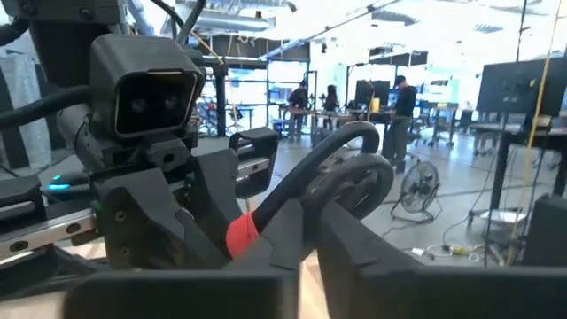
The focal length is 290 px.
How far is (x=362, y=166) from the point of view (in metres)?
0.10

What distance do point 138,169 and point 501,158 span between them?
3.34 metres

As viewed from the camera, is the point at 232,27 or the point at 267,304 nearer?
the point at 267,304

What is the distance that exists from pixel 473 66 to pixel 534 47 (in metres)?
0.86

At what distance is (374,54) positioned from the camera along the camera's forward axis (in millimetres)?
5200

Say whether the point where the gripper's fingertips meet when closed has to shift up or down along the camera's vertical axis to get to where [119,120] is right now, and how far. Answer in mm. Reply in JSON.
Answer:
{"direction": "up", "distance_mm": 41}

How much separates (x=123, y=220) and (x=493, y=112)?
123.31 inches

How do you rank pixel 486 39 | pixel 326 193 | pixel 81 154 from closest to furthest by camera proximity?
pixel 326 193
pixel 81 154
pixel 486 39

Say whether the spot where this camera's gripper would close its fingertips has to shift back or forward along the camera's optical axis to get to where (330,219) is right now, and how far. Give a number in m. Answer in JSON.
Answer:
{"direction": "back", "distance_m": 0.023}

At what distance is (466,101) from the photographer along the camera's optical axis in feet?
16.80

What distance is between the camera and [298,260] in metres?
0.06

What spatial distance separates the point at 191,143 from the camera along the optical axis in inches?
7.50

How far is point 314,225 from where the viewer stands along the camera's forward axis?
9.8 cm

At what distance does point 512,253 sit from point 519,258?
0.05 m

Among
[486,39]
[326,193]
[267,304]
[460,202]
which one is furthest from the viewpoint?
[486,39]

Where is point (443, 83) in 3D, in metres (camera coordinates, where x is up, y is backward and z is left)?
(1.389, -5.119, -2.907)

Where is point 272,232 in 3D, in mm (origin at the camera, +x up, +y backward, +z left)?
(-19, -75, 2)

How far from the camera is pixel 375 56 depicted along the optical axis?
204.48 inches

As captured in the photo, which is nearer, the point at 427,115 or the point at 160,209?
the point at 160,209

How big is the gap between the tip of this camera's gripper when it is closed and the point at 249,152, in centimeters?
12.0

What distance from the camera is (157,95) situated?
0.16 meters

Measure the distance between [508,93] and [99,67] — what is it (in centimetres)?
294.2

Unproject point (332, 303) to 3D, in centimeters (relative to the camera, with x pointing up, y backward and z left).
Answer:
(-4.0, -8.0, -1.4)

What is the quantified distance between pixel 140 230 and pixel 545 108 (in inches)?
102.69

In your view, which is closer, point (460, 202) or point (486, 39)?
point (460, 202)

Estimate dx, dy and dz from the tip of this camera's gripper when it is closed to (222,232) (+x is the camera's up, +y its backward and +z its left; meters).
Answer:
(-0.020, -0.045, 0.042)

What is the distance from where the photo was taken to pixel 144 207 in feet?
0.45
